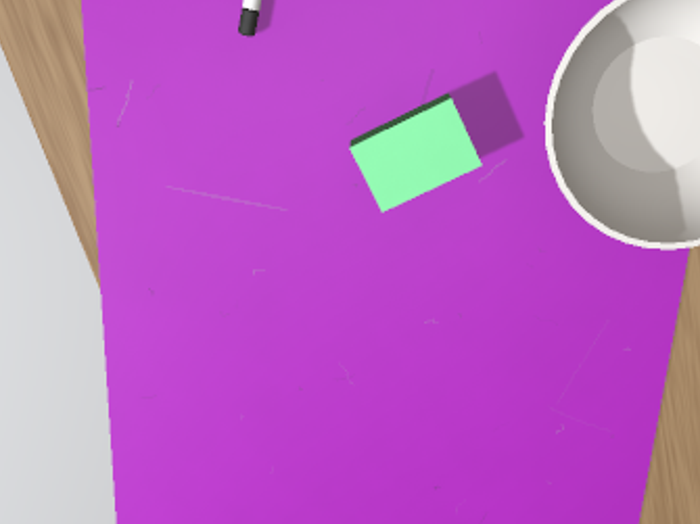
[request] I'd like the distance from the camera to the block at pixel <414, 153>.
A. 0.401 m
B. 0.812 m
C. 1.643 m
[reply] A
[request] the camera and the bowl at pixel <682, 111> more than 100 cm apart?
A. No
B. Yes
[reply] A
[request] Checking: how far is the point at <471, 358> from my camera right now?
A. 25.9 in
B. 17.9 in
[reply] B
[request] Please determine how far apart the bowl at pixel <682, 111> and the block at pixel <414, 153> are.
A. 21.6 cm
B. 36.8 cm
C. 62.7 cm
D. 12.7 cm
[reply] D
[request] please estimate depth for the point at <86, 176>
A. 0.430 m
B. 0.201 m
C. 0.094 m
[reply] A
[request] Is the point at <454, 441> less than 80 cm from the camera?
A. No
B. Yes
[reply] B
